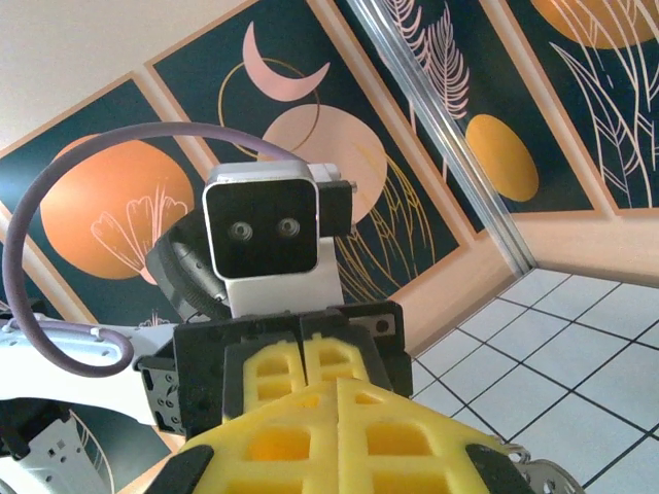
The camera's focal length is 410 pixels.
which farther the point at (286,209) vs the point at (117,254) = point at (117,254)
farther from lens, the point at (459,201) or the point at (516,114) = point at (459,201)
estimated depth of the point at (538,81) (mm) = 548
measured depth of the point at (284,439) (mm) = 72
